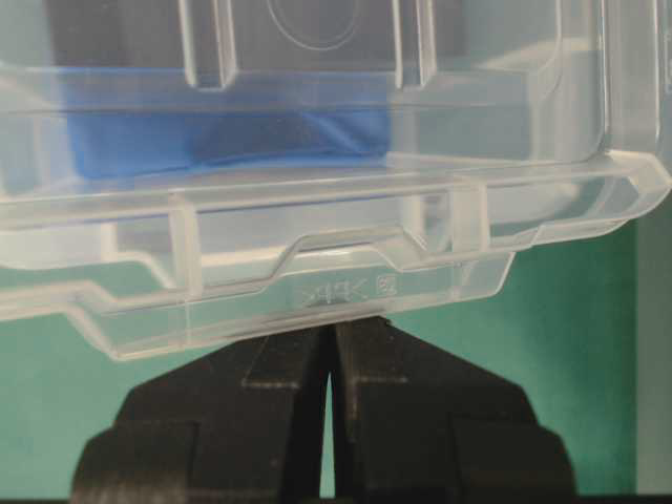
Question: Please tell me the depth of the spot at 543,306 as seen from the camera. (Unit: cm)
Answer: 42.1 centimetres

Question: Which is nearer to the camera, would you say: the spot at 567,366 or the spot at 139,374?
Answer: The spot at 139,374

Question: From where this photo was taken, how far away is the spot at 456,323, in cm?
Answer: 40.9 centimetres

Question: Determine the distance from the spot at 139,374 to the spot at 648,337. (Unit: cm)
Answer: 30.9 centimetres

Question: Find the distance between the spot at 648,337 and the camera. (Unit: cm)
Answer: 42.8 centimetres

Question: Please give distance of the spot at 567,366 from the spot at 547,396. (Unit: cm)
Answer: 2.2 centimetres

